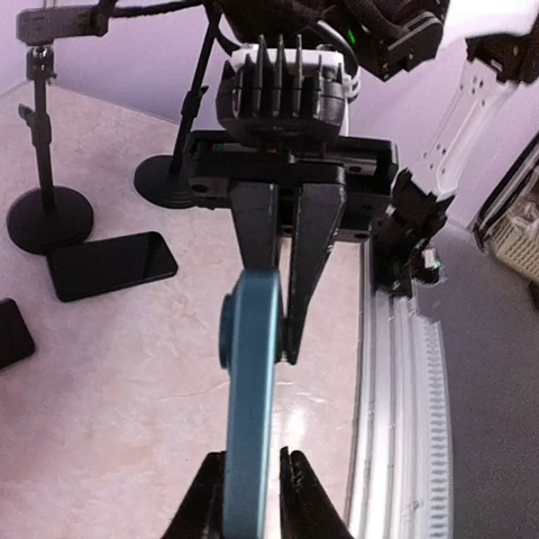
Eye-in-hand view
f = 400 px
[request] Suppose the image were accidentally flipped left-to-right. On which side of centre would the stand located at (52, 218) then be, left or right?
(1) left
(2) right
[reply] 2
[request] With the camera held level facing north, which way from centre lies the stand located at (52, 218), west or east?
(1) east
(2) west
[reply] 2
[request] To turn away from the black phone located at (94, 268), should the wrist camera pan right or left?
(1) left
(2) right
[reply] 2
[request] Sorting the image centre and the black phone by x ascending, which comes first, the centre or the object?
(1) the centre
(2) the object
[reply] 2
